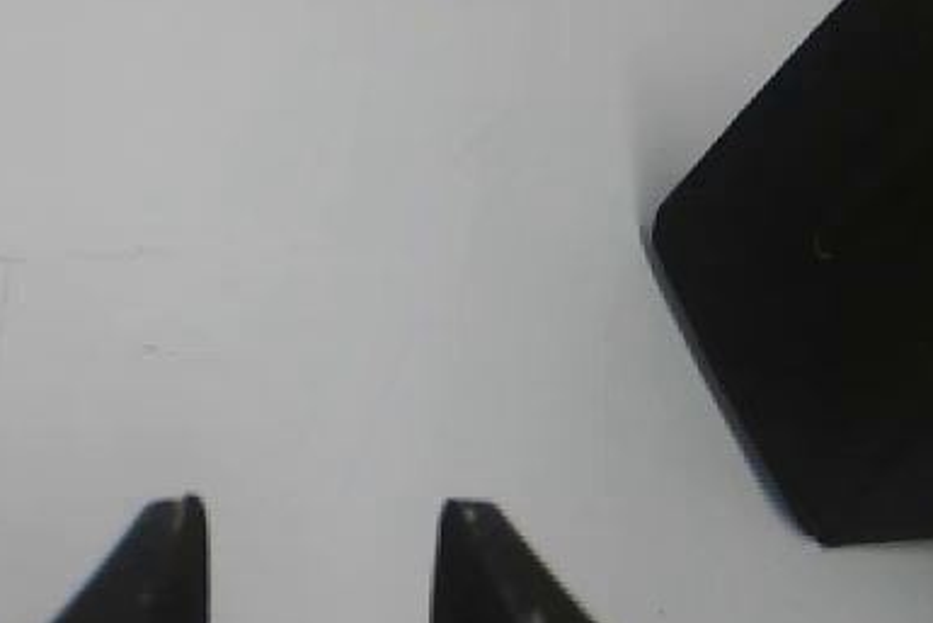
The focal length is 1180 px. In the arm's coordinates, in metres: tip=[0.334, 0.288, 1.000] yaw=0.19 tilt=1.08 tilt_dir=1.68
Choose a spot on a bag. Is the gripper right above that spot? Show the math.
Bag: pixel (893, 258)
Where the gripper would land: below the image
Error right in the image: about 0.187 m
Error up in the image: about 0.180 m
Image right, in the arm's axes = (cos(yaw), sin(yaw)) = (cos(0.19), sin(0.19)) = (0.982, 0.189)
Image up, in the arm's axes = (-sin(yaw), cos(yaw)) = (-0.189, 0.982)
Move = error right * image right + error up * image up = 0.187 * (0.982, 0.189) + 0.180 * (-0.189, 0.982) = (0.150, 0.212) m
Target = tip + move = (0.334, 0.288) + (0.150, 0.212) = (0.484, 0.500) m
Distance to move = sqrt(0.150^2 + 0.212^2) = 0.260 m
Lined up (within 0.02 m)? 0.260 >= 0.02, so no
